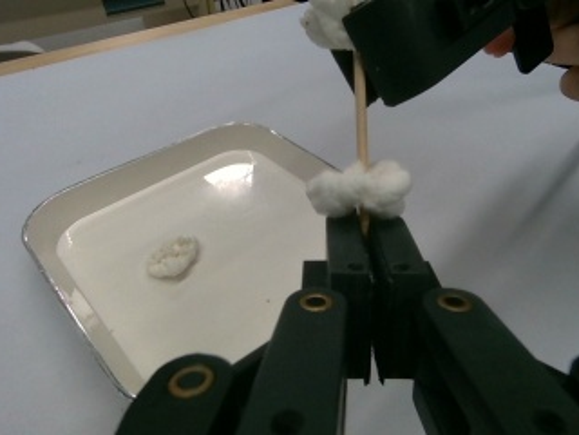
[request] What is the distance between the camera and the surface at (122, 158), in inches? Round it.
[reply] 11
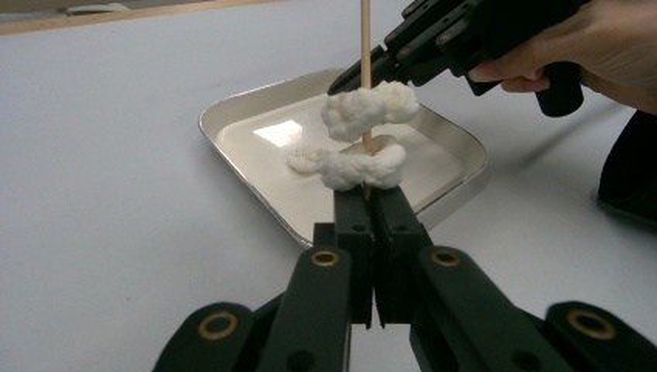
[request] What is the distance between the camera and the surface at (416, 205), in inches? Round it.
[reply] 8
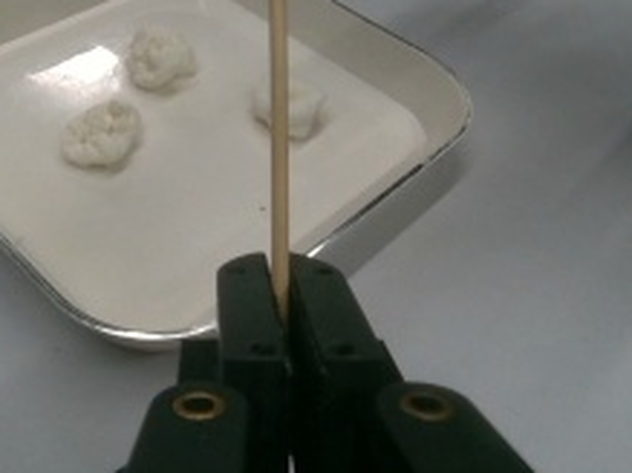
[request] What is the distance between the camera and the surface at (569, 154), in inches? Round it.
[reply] 9
